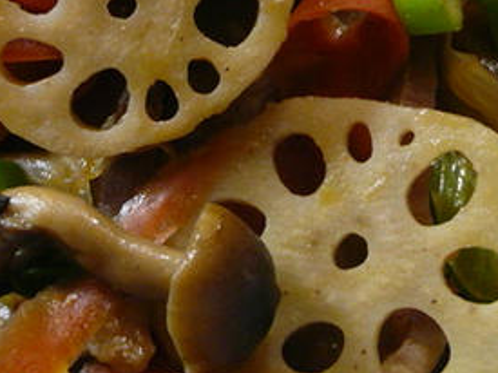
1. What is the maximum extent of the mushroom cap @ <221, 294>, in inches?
It measures roughly 0.8in.
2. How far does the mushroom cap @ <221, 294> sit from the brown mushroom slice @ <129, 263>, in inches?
It's about 0.6in.
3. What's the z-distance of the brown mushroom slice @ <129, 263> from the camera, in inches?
Looks like 9.3in.
